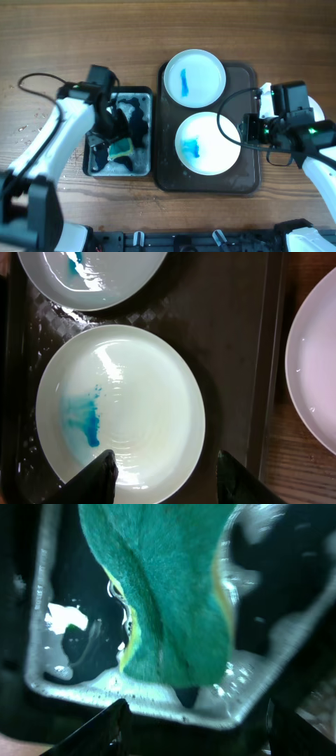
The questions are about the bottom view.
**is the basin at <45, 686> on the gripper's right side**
No.

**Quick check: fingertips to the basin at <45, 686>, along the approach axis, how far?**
About 6.0 centimetres.

